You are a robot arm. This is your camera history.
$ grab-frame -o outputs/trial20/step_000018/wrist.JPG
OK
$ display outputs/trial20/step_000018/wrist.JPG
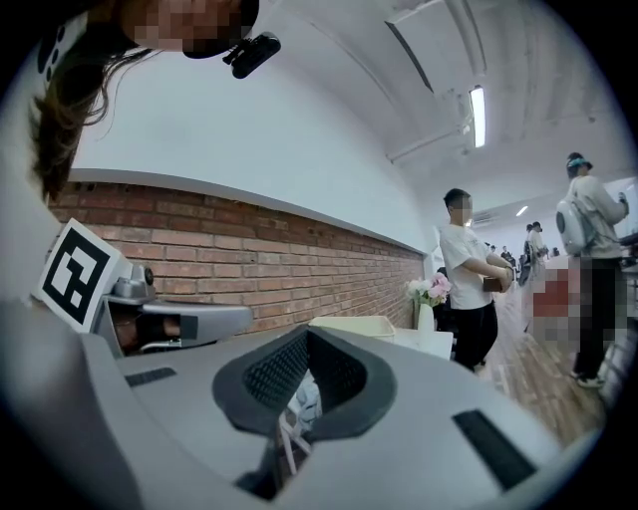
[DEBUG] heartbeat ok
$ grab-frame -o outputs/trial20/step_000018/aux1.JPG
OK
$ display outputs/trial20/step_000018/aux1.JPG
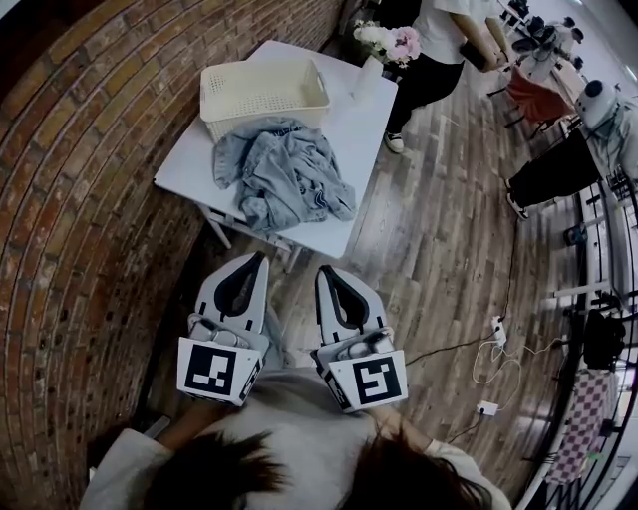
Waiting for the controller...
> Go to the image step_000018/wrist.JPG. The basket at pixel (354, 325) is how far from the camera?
roughly 70.1 cm
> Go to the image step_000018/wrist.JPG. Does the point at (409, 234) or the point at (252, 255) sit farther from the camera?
the point at (409, 234)
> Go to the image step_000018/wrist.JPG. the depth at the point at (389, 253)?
roughly 154.4 cm
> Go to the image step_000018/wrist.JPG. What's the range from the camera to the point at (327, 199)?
roughly 78.5 cm
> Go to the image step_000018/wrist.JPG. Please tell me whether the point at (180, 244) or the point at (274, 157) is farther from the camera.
the point at (274, 157)
